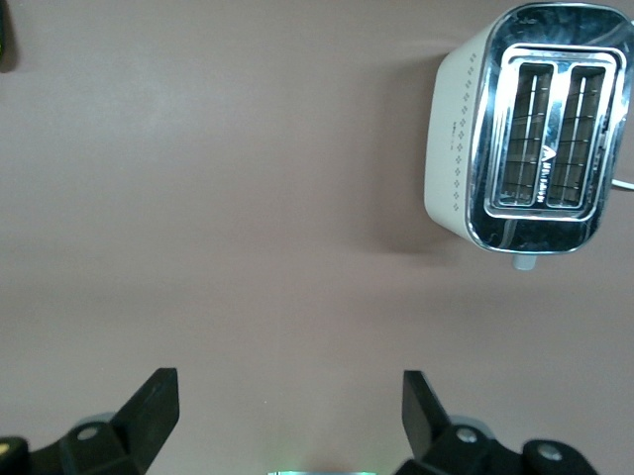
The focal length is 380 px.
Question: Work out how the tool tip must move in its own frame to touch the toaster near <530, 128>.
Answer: right 0.234 metres, up 0.148 metres, forward 0.251 metres

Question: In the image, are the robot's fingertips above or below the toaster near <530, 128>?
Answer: below

